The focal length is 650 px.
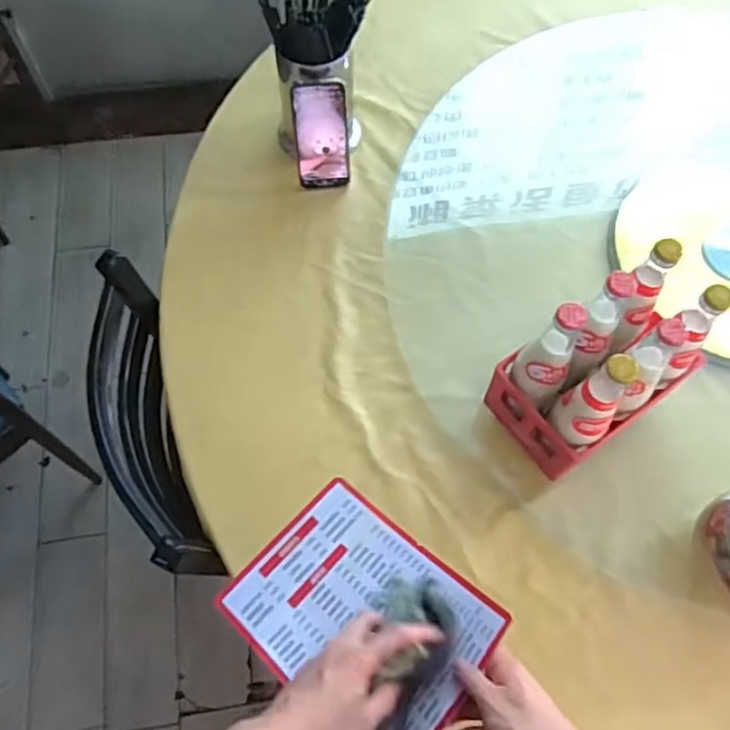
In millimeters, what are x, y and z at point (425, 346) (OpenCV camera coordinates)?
(78, -24, 841)

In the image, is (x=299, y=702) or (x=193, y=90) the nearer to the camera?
(x=299, y=702)

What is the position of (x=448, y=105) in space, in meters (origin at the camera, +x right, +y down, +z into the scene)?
(0.283, -0.884, 2.223)

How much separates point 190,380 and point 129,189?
1.248m

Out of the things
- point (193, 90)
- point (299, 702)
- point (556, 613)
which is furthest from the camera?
point (193, 90)

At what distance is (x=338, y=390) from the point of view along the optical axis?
832 mm

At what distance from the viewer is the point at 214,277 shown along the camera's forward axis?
884mm

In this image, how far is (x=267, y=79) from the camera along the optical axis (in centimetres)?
103.4

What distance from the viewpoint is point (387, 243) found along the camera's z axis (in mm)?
921

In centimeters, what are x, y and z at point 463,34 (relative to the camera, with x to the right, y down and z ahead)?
(16.1, -54.1, 106.6)

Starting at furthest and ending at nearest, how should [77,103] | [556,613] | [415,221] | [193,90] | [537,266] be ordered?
[415,221]
[193,90]
[77,103]
[537,266]
[556,613]

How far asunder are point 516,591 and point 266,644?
0.925 feet

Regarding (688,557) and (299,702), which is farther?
(688,557)

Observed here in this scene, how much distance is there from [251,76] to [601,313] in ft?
2.304

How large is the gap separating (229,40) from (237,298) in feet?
4.604

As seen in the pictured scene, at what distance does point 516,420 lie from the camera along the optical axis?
75.4cm

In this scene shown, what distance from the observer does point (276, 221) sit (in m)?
0.937

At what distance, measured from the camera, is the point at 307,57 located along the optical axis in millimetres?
801

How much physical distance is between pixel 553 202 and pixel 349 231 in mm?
1952

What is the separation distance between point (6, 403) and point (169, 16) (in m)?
1.309

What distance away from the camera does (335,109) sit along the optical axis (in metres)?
0.871

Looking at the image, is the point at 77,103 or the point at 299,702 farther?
the point at 77,103

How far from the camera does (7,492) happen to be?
150.0 cm
